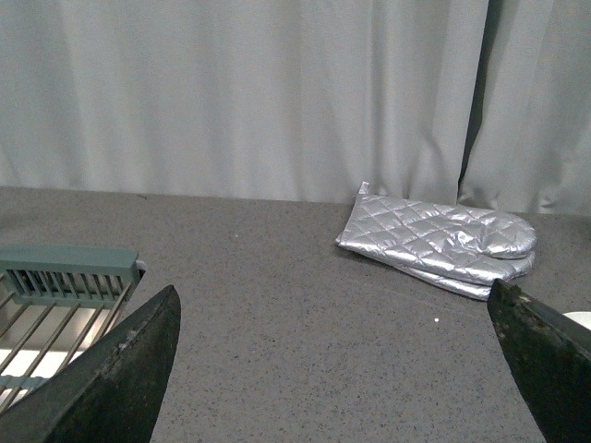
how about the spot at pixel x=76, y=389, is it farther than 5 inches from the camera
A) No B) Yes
A) No
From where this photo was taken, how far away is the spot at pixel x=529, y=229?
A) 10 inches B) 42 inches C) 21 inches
C) 21 inches
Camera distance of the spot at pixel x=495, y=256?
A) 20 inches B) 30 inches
A) 20 inches
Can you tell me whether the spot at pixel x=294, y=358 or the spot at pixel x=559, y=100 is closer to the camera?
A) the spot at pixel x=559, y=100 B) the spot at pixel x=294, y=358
B) the spot at pixel x=294, y=358
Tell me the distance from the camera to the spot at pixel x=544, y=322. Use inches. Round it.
3 inches
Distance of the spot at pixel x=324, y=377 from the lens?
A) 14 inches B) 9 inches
A) 14 inches
